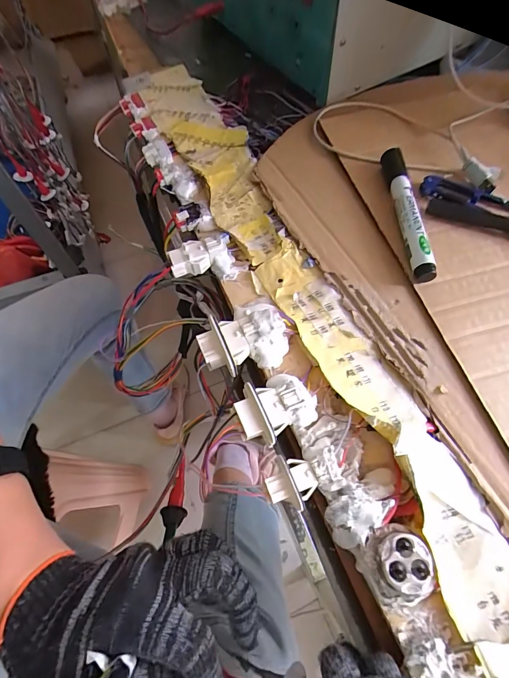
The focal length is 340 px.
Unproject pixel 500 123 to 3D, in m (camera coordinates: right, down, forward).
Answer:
(0.255, -0.223, 0.354)

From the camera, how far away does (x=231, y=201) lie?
31.0 centimetres

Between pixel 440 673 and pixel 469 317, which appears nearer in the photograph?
pixel 440 673

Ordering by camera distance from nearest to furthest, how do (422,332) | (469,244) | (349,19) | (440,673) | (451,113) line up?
1. (440,673)
2. (422,332)
3. (469,244)
4. (349,19)
5. (451,113)

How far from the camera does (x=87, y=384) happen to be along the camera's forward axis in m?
1.040

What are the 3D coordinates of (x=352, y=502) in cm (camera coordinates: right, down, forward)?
(5.5, 9.1, 19.2)

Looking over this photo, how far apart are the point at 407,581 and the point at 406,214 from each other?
0.252 meters

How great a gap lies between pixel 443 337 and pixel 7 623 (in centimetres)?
33.1

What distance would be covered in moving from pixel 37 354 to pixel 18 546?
38.2cm

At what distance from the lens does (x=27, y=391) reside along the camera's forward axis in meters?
0.513

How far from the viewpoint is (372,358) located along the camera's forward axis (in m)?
0.241

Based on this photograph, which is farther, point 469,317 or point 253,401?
point 469,317

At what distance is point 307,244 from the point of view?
28.3 cm

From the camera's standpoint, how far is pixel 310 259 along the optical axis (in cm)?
27.5

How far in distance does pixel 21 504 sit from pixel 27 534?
23mm

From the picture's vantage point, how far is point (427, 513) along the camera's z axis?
19.6 centimetres

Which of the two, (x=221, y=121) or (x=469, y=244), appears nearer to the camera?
(x=469, y=244)

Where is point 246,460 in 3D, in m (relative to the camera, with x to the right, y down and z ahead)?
(-0.015, 0.227, 0.637)

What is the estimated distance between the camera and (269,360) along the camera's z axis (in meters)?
0.239

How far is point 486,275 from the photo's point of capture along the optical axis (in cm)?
26.9

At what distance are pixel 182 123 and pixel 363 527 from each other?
15.66 inches

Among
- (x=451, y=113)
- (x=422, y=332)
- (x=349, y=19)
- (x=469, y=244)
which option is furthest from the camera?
(x=451, y=113)

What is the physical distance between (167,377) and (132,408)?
57.4cm
